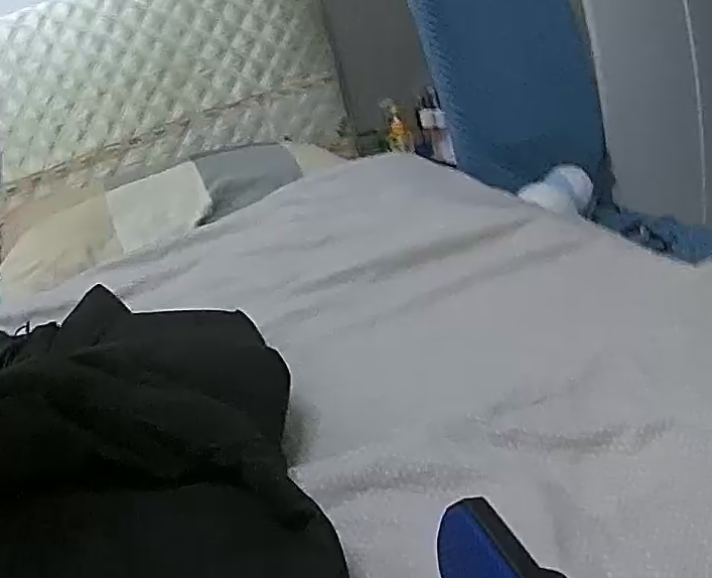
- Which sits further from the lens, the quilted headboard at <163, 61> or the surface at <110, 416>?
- The quilted headboard at <163, 61>, it's more distant.
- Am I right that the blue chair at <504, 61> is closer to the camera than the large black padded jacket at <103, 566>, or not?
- No.
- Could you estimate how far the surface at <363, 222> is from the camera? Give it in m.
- Looks like 0.782m.
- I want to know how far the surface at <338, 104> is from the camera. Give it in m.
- Maybe 1.300m.
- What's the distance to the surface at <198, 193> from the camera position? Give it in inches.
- Its depth is about 38.1in.
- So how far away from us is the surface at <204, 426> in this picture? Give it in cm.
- 33.7cm.
